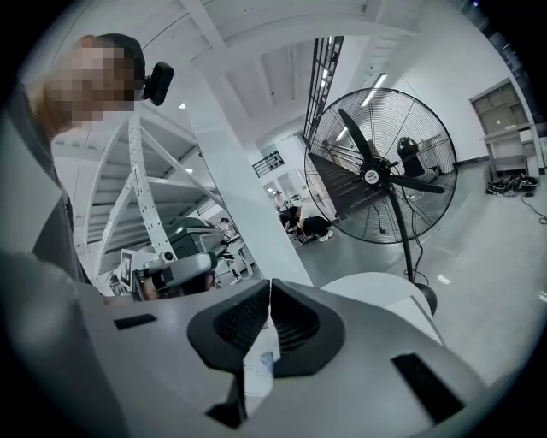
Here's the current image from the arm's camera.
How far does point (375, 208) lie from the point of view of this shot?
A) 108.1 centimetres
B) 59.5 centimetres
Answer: B
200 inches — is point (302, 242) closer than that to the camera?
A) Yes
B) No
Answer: A
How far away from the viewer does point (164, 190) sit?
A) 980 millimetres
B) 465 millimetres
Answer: B
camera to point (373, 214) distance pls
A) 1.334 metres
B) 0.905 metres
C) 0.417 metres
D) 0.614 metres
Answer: D
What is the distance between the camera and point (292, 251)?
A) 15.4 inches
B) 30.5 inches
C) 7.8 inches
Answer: B
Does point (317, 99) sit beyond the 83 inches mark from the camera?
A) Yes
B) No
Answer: A
